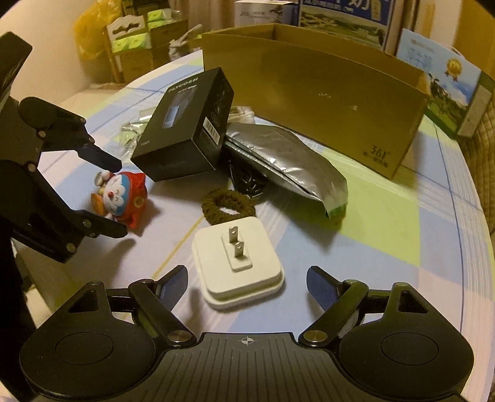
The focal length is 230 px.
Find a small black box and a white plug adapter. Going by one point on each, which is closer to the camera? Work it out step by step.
Small black box: at (181, 141), depth ≈ 17.9 cm
White plug adapter: at (239, 268), depth ≈ 15.5 cm
Comparison: 15.5 < 17.9
Answer: white plug adapter
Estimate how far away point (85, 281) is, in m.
0.169
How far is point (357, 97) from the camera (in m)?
0.219
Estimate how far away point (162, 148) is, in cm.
18.8
